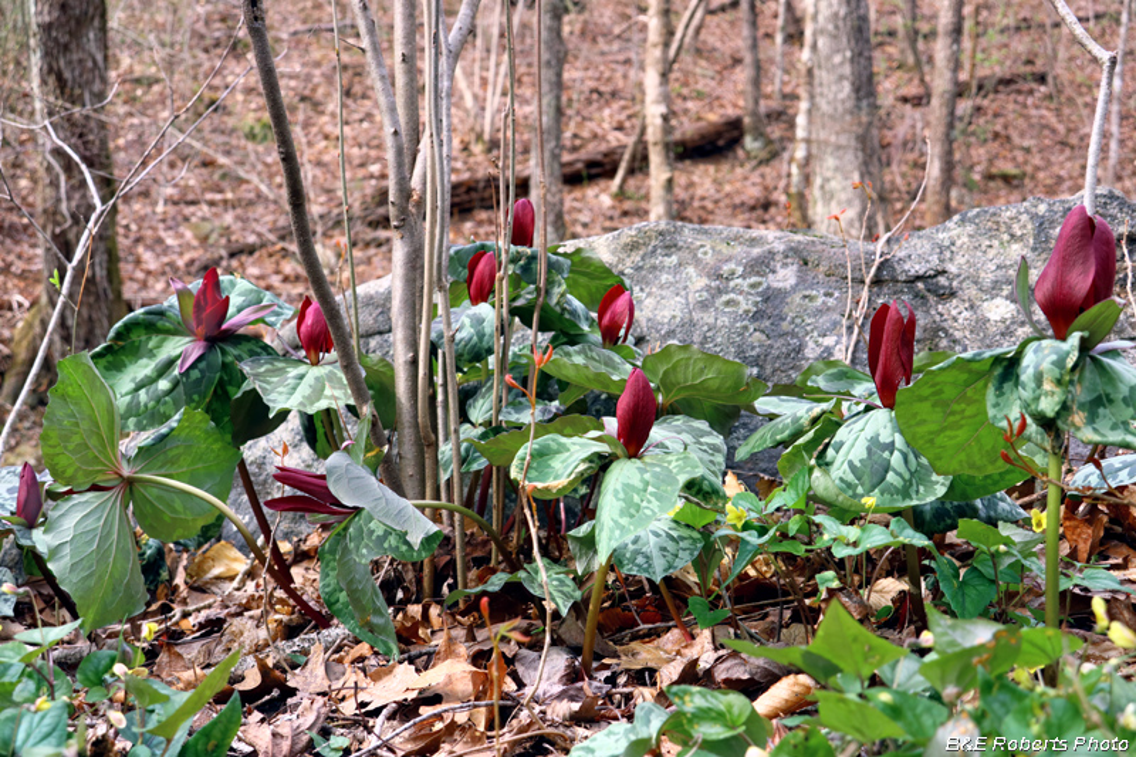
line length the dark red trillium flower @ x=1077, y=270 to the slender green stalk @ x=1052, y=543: 135 mm
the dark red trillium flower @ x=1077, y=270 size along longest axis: 62 mm
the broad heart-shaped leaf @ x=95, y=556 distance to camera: 654 mm
